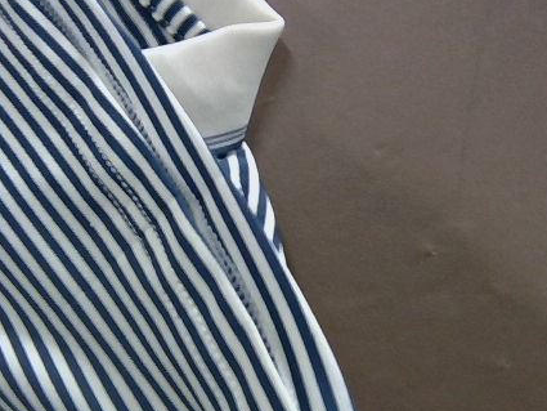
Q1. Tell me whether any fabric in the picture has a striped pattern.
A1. Yes, there is striped fabric in the picture.

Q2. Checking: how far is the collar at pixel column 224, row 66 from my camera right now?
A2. 8 in

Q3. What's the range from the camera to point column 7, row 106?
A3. 7 in

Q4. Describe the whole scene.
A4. A navy and white striped garment lies on the left side of a plain brown surface. A folded white piece with thin blue lines along its edge, which looks like a collar or cuff, sticks out near the top. The right side of the surface is empty apart from a few small marks or dents.

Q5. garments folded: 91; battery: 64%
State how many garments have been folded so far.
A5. So far, 91 garments have been folded.

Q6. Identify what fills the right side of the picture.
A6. It is a plain brown surface with a few small marks on it.

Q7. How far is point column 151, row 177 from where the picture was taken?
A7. 7 in

